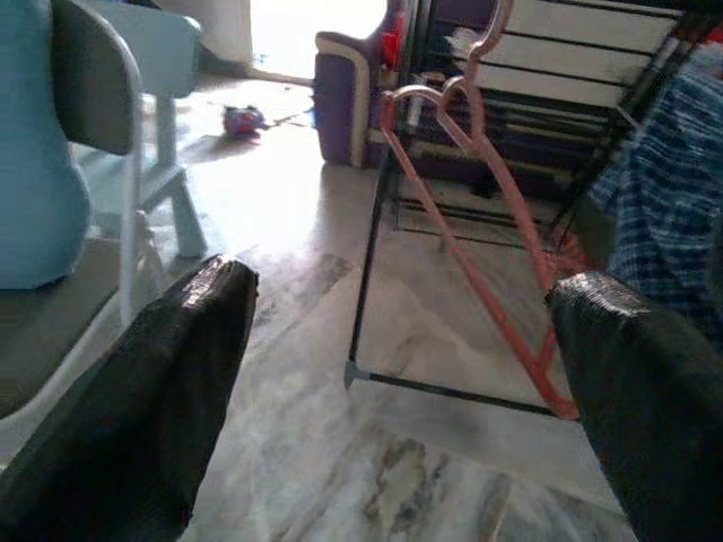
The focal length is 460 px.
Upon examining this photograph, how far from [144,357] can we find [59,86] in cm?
63.5

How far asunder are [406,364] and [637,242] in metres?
0.67

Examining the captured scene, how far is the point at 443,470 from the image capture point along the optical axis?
2.807 feet

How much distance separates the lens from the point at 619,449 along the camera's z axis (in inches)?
3.06

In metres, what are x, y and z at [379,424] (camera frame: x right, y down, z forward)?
(0.031, 0.308, 0.917)

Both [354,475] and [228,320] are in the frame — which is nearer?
[228,320]

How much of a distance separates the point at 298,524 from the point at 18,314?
521 mm

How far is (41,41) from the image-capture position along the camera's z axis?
51.1 centimetres

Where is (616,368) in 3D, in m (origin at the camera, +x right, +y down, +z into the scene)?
(0.042, 0.017, 0.076)

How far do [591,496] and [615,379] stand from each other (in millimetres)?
944

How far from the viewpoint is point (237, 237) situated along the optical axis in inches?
52.67

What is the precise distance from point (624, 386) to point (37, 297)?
0.67m

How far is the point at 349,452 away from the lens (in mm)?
865

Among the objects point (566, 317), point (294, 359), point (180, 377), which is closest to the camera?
point (180, 377)

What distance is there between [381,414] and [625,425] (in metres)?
0.90

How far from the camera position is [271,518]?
0.76m

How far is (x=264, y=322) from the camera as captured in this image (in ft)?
3.59

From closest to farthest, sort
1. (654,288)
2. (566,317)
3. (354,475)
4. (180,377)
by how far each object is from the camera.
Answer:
(180,377), (566,317), (654,288), (354,475)

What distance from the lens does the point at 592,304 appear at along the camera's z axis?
85mm

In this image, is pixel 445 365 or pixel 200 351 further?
pixel 445 365

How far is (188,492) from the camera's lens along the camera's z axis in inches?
2.81

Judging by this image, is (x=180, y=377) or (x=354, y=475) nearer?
(x=180, y=377)

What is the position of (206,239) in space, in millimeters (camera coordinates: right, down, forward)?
(-450, -83, 1321)
